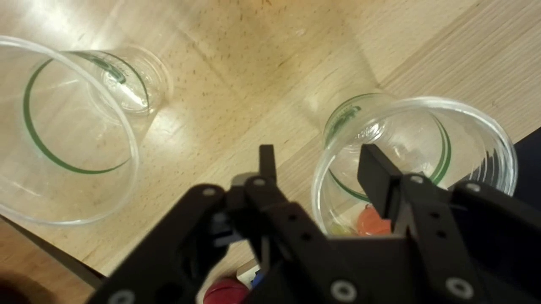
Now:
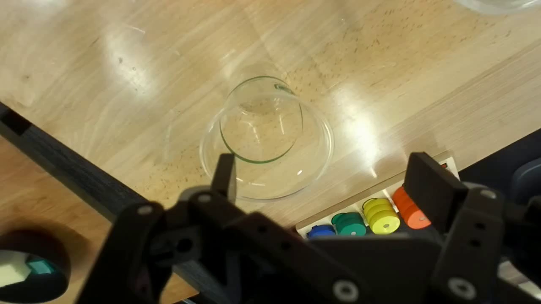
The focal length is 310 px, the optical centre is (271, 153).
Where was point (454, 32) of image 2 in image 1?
out of view
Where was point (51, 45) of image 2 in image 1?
out of view
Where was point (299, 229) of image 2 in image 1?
[239, 276]
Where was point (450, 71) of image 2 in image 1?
[390, 33]
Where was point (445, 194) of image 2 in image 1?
on the gripper
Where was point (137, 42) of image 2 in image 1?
out of view
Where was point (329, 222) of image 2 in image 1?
hidden
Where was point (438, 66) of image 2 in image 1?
[368, 27]
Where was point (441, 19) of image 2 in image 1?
out of view
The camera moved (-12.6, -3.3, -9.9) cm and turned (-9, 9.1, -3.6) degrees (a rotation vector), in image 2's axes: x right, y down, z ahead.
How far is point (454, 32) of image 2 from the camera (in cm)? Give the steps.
Match in image 1: out of view, so can't triangulate
Depth by eye ≈ 29.2 cm
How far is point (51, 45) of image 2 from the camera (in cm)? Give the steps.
Match in image 1: out of view, so can't triangulate
Depth by eye ≈ 26.2 cm
